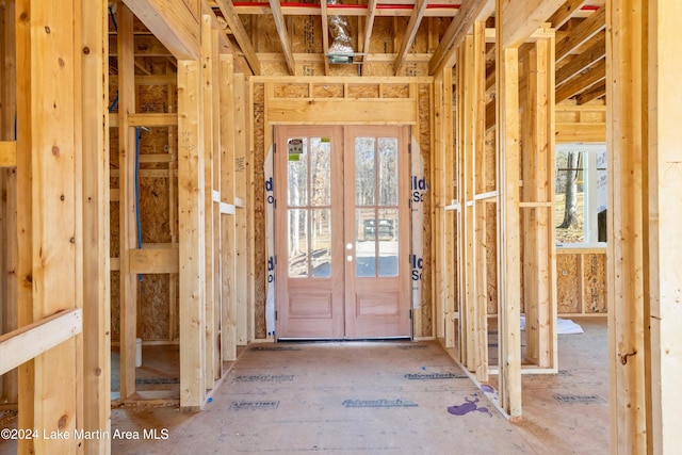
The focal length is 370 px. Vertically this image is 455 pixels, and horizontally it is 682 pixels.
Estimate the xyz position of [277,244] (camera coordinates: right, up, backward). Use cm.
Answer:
(-74, -20, -437)

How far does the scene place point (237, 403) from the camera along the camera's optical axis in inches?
113

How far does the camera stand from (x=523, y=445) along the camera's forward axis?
2.28 m

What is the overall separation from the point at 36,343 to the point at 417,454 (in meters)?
1.97

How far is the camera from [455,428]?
2.46 metres

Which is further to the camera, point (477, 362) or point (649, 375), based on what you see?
point (477, 362)

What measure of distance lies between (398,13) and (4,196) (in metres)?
3.68

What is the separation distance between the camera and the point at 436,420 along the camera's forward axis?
2.57 metres

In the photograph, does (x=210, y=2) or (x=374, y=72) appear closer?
(x=210, y=2)

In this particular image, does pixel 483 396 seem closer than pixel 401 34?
Yes

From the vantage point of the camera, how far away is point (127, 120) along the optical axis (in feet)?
9.14

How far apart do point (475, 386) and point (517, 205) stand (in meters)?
1.56

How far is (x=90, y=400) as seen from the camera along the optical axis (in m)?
1.60

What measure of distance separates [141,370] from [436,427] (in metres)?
2.76

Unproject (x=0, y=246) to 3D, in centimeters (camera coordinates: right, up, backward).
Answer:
(-256, -14, -282)

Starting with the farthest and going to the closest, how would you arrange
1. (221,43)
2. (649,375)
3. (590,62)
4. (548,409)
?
(590,62) → (221,43) → (548,409) → (649,375)

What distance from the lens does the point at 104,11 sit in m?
1.67

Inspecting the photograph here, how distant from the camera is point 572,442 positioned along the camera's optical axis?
2.31 meters

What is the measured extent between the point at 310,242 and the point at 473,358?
2.10 m

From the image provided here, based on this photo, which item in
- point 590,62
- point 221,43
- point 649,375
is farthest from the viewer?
point 590,62

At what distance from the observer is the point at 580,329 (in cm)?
467

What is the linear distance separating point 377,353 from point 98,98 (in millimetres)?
3344

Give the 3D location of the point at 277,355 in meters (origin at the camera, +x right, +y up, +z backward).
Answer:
(-0.66, -1.34, -3.92)
